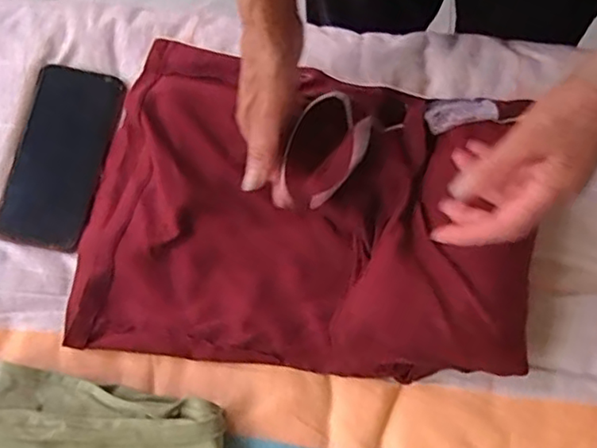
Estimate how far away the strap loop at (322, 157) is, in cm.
48.9
